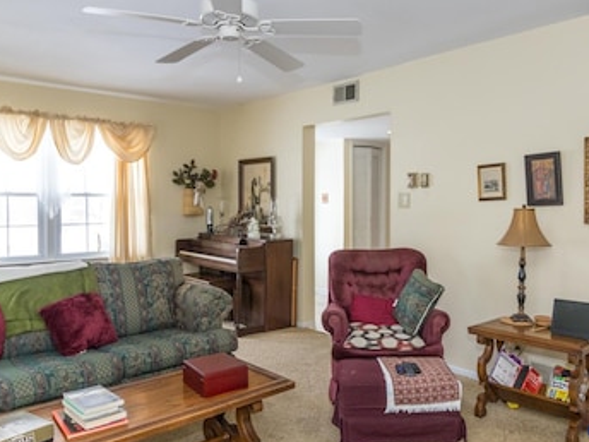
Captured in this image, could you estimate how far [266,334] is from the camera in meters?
5.44

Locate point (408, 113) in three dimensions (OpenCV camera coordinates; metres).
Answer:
(0.99, -0.93, 4.39)

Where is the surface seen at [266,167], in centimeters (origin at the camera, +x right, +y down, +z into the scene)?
(-31, -63, 602)

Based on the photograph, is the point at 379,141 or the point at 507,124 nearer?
the point at 507,124

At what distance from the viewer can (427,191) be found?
4.28 metres

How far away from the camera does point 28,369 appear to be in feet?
9.62

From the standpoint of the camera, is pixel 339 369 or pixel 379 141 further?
pixel 379 141

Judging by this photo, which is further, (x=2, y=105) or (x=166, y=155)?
(x=166, y=155)

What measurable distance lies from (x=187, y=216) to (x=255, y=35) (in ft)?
12.7

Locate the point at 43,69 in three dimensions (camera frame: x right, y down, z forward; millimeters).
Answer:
(-2268, -1384, 4859)

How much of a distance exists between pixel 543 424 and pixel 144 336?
104 inches

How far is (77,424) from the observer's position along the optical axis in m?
2.26

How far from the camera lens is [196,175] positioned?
20.9ft

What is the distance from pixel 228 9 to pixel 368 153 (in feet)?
17.7

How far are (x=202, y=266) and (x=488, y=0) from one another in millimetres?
4144

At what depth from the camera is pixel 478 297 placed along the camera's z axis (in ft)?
12.8

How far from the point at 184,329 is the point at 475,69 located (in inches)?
115

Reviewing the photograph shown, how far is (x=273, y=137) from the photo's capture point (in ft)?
19.5

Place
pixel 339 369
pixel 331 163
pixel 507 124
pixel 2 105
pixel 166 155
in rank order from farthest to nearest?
pixel 331 163 → pixel 166 155 → pixel 2 105 → pixel 507 124 → pixel 339 369

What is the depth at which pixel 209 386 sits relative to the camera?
2.60 metres

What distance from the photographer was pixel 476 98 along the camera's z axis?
12.7 feet

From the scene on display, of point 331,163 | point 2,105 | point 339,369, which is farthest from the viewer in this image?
point 331,163

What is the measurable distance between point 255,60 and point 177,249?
2825 millimetres
